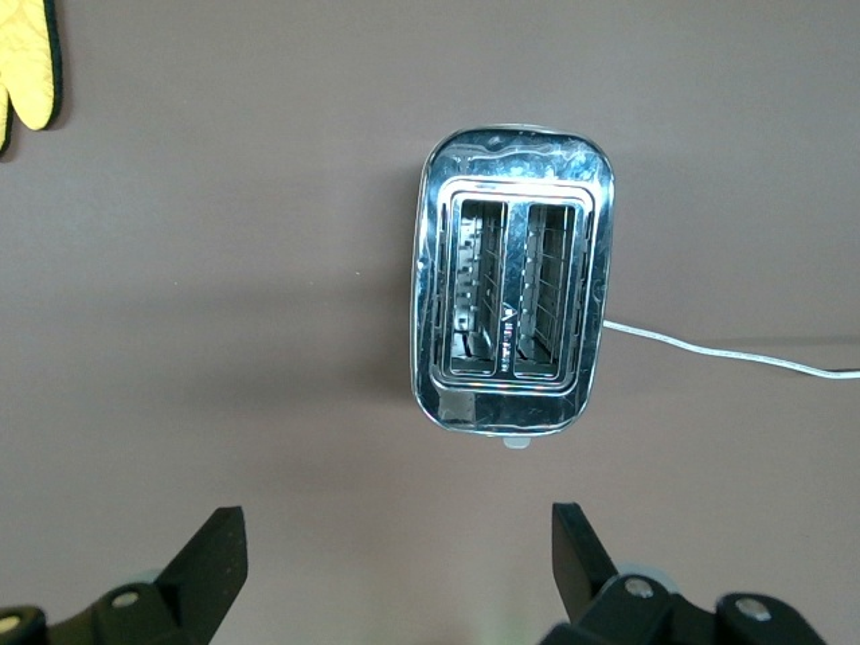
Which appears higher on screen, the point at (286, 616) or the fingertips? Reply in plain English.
The fingertips are higher in the photo.
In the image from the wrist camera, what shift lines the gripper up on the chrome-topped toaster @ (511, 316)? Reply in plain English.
I'd say 8 cm right and 4 cm up.
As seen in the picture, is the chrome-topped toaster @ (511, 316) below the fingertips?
No.
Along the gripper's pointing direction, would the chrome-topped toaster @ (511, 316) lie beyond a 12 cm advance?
yes
